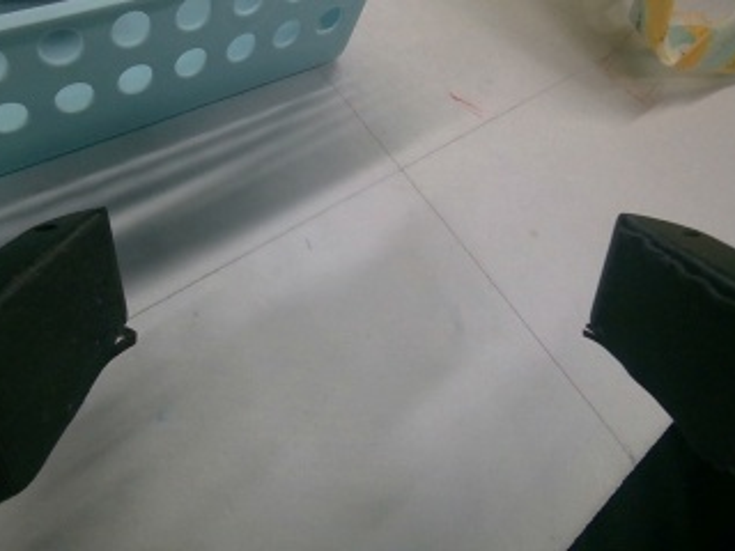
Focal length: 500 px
measured depth of the spot at pixel x=370, y=304 - 5.5 inches
the spot at pixel x=8, y=405 depth from viewpoint - 2.3 inches
3D distance between the spot at pixel x=313, y=159 and the spot at pixel x=3, y=382 - 4.3 inches
which nearer the spot at pixel x=3, y=382 vs the spot at pixel x=226, y=299 - The spot at pixel x=3, y=382
the spot at pixel x=290, y=216 distance from the spot at pixel x=370, y=304 - 1.3 inches
lens-to-spot at pixel x=313, y=159 distance - 6.0 inches
